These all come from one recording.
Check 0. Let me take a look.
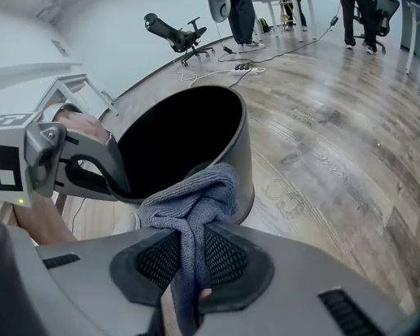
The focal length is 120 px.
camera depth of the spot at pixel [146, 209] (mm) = 93
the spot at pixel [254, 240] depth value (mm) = 68
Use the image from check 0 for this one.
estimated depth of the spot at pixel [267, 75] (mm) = 642
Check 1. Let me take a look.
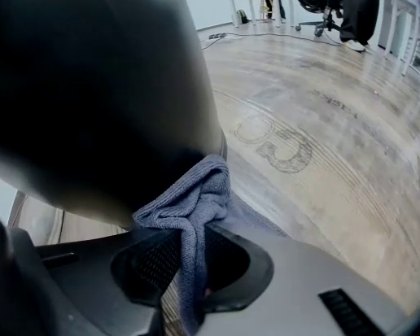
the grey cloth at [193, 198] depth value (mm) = 104
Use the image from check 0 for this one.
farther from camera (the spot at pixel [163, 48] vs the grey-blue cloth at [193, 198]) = spot at pixel [163, 48]
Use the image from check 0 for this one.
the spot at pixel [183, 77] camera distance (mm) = 1211
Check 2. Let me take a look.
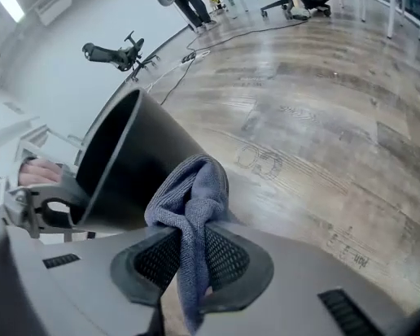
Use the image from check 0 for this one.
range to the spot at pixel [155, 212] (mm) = 93
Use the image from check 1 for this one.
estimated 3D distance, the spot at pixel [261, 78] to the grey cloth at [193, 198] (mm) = 304
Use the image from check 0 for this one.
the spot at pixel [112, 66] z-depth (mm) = 1869
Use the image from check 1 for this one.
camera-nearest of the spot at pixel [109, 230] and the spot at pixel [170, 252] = spot at pixel [170, 252]
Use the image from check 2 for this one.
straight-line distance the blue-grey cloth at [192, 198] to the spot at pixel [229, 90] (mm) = 469
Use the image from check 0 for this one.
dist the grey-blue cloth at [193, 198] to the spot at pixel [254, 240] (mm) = 55
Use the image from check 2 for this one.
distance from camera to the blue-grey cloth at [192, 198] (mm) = 107
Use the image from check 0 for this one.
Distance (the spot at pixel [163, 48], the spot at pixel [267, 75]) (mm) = 3260
